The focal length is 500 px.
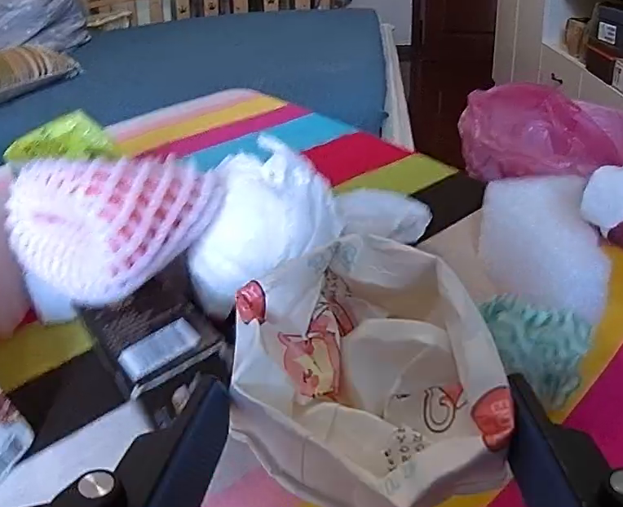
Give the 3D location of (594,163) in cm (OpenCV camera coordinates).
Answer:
(29.3, -9.6, 46.0)

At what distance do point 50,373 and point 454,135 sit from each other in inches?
96.91

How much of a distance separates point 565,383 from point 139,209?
0.181 m

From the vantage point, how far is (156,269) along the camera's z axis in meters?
0.197

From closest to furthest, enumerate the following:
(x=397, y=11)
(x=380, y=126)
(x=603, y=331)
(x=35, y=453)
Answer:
(x=35, y=453) < (x=603, y=331) < (x=380, y=126) < (x=397, y=11)

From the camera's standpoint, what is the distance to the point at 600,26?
131.0 centimetres

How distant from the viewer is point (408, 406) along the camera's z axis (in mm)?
108

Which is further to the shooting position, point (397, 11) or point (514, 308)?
point (397, 11)

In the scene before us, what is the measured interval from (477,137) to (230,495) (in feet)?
0.968

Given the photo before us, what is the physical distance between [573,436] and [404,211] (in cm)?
20.6

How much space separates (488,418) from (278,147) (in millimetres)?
177

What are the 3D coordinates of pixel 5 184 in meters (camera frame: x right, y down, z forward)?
(-0.288, -0.065, 0.405)

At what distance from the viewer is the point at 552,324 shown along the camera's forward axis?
183 mm

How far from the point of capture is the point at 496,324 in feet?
0.605

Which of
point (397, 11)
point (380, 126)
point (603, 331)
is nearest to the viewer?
point (603, 331)

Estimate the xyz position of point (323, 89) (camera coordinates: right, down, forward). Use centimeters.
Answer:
(2.0, -34.1, 101.2)

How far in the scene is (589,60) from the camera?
4.609ft

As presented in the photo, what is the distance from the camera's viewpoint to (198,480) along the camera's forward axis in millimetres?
95

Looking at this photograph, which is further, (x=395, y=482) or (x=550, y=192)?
(x=550, y=192)

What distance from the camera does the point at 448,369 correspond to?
0.356ft

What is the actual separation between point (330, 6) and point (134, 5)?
1.385 metres

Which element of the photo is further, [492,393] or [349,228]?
[349,228]

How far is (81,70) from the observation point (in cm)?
137.9
